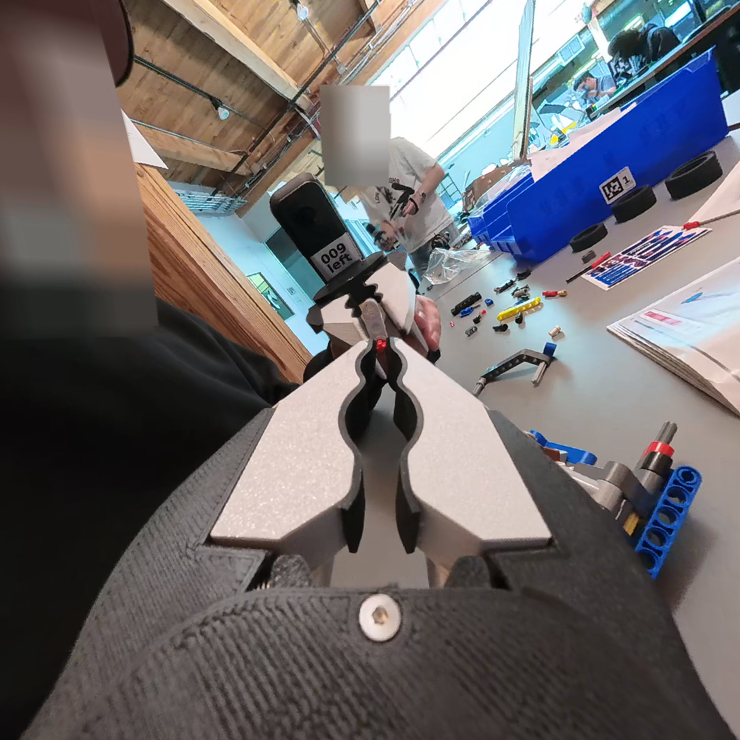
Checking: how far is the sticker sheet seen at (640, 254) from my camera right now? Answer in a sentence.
Along the camera's viewing axis, the sticker sheet seen at (640, 254) is 12.9 inches out.
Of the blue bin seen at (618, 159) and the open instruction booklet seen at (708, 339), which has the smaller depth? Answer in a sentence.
Looking at the blue bin seen at (618, 159) and the open instruction booklet seen at (708, 339), the camera sits closer to the open instruction booklet.
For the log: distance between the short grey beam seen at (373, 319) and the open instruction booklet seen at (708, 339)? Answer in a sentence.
In the real scene, the short grey beam seen at (373, 319) and the open instruction booklet seen at (708, 339) are separated by 6.4 inches, point to point.
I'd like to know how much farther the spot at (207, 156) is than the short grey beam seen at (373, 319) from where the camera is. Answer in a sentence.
The distance from the camera to the spot at (207, 156) minus the distance to the short grey beam seen at (373, 319) comes out to 164.1 inches.
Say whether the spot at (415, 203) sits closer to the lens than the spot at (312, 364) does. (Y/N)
N.
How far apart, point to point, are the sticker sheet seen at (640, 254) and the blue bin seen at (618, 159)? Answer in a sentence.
From the sticker sheet seen at (640, 254) to the blue bin seen at (618, 159) it is 9.1 inches.
